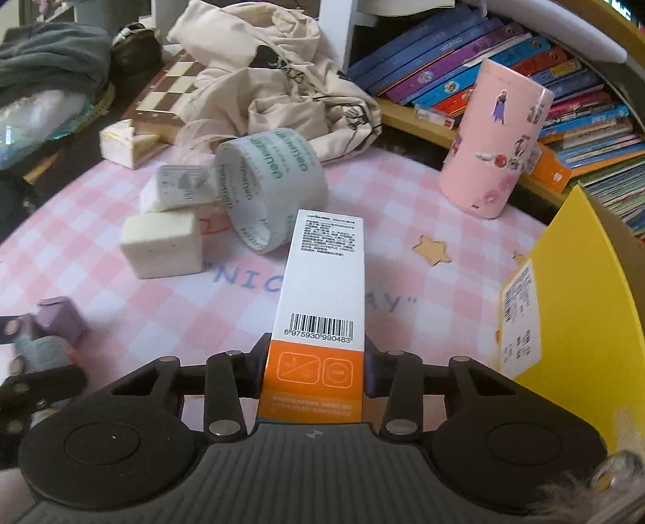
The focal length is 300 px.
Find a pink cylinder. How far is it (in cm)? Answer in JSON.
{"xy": [496, 137], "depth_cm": 22.7}
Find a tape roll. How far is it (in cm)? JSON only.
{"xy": [265, 181], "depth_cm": 16.5}
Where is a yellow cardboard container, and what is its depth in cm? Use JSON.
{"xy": [564, 323], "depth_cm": 11.8}
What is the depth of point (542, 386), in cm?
11.6
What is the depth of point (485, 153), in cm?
24.4
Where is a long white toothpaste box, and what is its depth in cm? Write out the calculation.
Position in the image: (322, 282)
Edge pixels: (276, 313), (364, 326)
Size in the image = √((364 − 276)² + (326 − 313)²) = 89 px
Real size ≈ 3.5 cm
Distance = focal length × real size ÷ size in the image = 300 × 3.5 ÷ 89 = 11.8 cm
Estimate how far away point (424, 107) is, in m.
0.363
